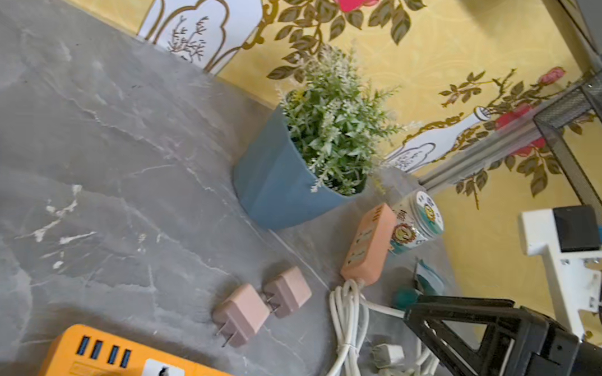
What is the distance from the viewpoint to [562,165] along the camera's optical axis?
2.274 ft

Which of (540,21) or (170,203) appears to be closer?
(170,203)

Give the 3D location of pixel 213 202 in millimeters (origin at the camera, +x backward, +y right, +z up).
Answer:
(-436, -104, -16)

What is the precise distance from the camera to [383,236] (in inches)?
22.47

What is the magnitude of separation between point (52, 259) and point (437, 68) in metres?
0.616

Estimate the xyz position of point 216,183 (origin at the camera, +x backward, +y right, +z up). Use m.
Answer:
(-0.454, -0.104, 0.005)

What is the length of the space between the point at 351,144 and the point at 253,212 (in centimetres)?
14.0

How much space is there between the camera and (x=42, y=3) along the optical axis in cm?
39.6

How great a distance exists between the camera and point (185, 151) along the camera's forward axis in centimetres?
44.2

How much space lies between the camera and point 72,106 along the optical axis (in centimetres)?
36.6

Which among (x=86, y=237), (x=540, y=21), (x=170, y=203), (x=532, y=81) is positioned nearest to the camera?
(x=86, y=237)

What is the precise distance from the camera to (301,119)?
39.3 centimetres

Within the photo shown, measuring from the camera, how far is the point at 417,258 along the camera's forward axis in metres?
0.726

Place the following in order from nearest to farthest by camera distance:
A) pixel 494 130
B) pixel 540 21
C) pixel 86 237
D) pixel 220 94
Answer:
pixel 86 237
pixel 220 94
pixel 540 21
pixel 494 130

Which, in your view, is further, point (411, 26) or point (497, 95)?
point (497, 95)

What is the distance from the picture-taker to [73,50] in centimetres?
39.6

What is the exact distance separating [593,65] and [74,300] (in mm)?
862

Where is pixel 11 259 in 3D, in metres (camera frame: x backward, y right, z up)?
(-0.273, -0.219, -0.051)

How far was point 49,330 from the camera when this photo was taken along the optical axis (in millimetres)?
269

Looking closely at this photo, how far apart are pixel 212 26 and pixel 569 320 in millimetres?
487

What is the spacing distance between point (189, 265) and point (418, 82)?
0.507 metres

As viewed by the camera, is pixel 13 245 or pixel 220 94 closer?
pixel 13 245

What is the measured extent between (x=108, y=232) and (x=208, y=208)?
11.7 centimetres
